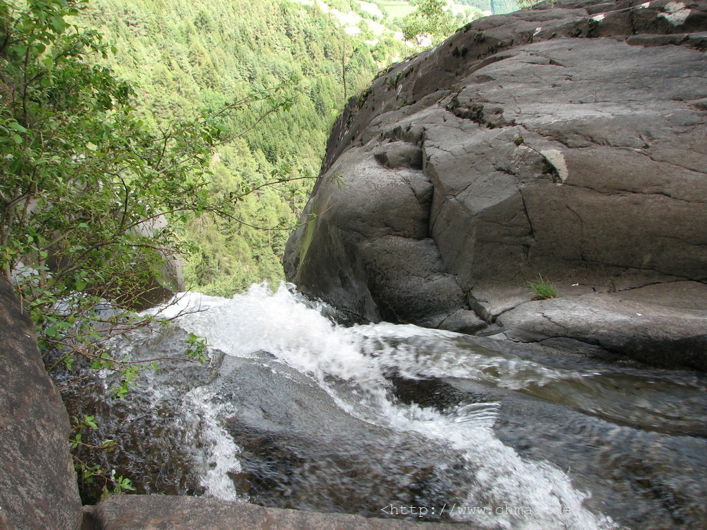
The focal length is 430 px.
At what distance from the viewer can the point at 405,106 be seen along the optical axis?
384 inches

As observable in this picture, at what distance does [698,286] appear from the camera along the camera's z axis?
4.59m

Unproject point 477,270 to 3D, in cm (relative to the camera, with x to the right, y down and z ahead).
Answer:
(170, 7, 596)

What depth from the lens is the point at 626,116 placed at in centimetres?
575

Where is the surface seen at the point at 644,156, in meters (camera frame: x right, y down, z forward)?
(3.56, -1.32, 5.30)

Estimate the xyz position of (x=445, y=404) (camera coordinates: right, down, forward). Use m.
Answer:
(0.80, 1.21, 3.76)

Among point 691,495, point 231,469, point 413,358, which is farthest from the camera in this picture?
point 413,358

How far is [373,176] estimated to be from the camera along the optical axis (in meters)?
7.48

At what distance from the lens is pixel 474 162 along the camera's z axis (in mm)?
6559

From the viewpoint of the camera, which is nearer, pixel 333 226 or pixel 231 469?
pixel 231 469

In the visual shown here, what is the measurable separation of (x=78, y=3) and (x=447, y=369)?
4.01 meters

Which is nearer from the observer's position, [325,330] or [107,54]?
[107,54]

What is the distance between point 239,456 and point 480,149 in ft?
17.9

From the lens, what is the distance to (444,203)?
663 centimetres

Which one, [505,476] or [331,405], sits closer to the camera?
[505,476]

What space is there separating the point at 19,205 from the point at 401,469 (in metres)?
3.15

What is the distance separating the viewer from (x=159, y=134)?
4.44 m

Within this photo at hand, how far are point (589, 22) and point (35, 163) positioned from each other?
9184 mm

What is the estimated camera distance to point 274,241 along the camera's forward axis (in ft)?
148

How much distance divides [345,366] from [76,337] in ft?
9.13

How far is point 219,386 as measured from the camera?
13.0 ft

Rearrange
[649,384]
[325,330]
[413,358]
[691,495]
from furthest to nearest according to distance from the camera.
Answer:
[325,330], [413,358], [649,384], [691,495]

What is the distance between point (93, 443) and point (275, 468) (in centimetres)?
139
